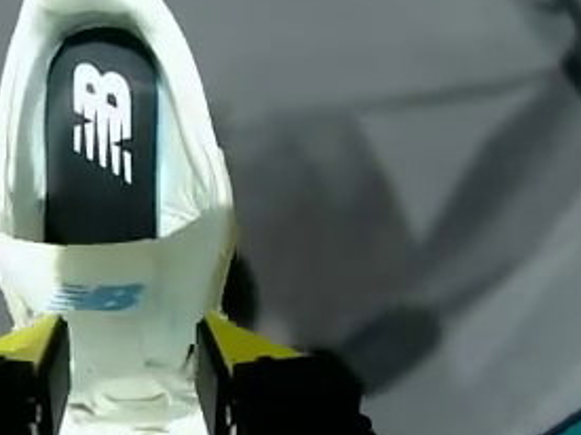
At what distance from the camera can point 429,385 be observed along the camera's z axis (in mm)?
309

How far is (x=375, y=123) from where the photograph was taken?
29.2 centimetres

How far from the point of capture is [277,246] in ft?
0.890

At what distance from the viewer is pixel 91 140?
7.93 inches

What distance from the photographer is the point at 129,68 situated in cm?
20.3

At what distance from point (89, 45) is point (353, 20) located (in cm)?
18.1

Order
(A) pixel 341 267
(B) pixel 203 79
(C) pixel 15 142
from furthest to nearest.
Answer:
(A) pixel 341 267 → (B) pixel 203 79 → (C) pixel 15 142

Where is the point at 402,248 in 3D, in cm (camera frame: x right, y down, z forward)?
(7.7, 2.2, 29.8)

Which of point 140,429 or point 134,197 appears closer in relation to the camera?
point 140,429

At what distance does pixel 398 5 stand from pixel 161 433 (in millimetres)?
310

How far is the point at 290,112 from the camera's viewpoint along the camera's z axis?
27.3 centimetres

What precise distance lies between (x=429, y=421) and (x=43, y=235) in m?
0.302

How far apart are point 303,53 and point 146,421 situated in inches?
9.05

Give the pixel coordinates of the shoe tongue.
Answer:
[104,294]

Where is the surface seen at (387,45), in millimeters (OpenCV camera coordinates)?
(74, -116, 296)

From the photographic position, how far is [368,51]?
291mm

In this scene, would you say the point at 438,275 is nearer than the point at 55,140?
No

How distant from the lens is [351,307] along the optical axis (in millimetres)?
287
